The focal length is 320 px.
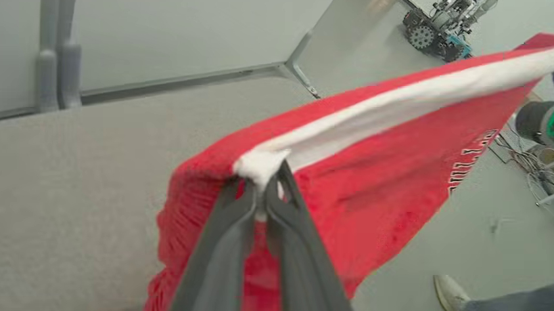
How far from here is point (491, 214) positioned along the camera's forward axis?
1.662 m

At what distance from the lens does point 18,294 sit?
24.8 cm

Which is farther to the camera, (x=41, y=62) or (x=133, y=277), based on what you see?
(x=41, y=62)

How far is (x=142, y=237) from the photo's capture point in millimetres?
334

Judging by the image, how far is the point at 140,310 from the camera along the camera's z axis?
0.295 metres

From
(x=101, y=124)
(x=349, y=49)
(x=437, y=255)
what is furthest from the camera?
(x=349, y=49)

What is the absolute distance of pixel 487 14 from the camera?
3.239m

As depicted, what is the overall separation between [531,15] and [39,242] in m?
4.019

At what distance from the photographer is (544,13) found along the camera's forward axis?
2962 millimetres

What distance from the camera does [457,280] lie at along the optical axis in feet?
3.929

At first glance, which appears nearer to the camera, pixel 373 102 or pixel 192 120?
pixel 373 102

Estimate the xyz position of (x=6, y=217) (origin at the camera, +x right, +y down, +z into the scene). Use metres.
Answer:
(-0.251, 0.059, 0.274)

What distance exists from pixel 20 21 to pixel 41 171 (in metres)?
0.339

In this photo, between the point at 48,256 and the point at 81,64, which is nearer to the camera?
the point at 48,256

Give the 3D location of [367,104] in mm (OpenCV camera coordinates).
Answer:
(33, -19, 119)

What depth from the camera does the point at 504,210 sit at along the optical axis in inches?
69.76

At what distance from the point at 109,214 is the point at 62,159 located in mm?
86

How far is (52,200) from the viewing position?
0.305m

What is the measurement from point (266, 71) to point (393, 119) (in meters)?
1.208

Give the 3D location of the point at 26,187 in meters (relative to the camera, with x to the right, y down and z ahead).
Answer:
(-0.252, 0.033, 0.299)

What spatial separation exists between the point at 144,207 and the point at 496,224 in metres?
1.784

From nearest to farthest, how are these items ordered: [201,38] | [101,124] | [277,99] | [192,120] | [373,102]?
[373,102]
[101,124]
[192,120]
[277,99]
[201,38]

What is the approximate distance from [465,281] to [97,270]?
4.305 feet
